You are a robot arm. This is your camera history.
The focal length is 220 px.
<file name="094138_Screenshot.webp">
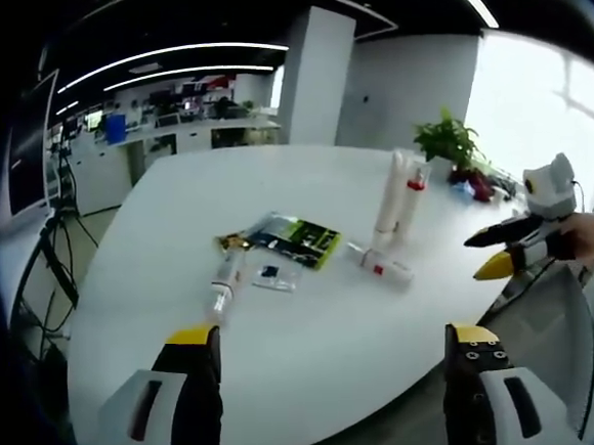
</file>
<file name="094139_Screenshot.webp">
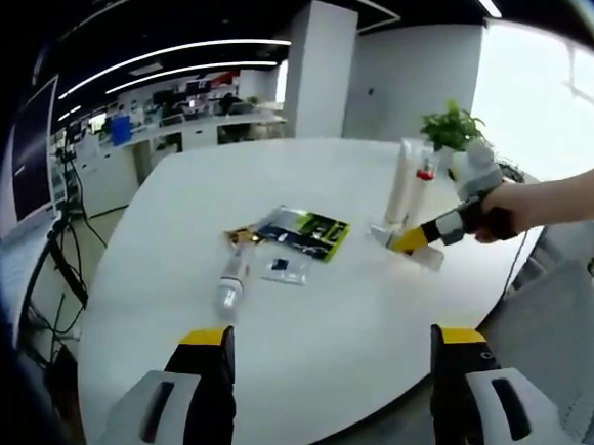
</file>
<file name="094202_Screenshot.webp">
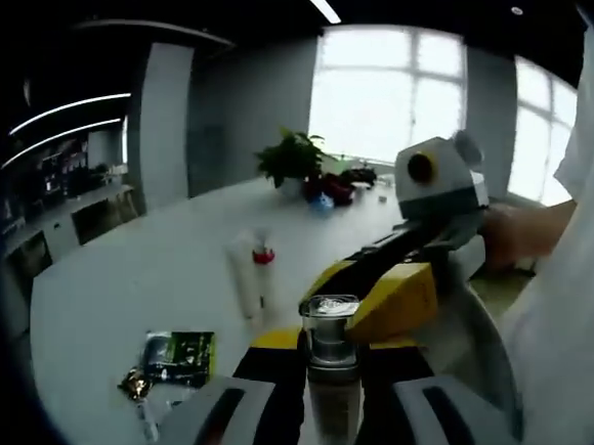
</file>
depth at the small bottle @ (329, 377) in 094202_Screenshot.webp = 8.2 centimetres.
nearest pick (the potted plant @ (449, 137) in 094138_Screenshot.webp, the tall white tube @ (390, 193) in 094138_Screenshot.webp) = The tall white tube.
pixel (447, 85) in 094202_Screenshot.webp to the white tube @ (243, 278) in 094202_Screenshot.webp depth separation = 118.4 centimetres.
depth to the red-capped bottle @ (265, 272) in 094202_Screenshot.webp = 35.9 centimetres.
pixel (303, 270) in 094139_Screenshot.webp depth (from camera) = 30.7 centimetres.
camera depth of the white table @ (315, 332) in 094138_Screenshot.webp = 23.0 centimetres.
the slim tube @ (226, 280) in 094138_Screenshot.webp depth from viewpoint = 25.8 centimetres.
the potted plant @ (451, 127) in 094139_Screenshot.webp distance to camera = 76.8 centimetres.
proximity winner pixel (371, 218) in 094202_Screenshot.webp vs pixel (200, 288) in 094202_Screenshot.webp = Pixel (200, 288) in 094202_Screenshot.webp.
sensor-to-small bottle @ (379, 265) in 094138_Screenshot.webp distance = 30.8 centimetres.
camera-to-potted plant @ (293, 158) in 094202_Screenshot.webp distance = 101.8 centimetres.
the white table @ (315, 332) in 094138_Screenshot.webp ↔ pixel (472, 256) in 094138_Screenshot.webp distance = 41.4 centimetres.
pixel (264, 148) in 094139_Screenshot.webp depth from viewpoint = 94.2 centimetres.
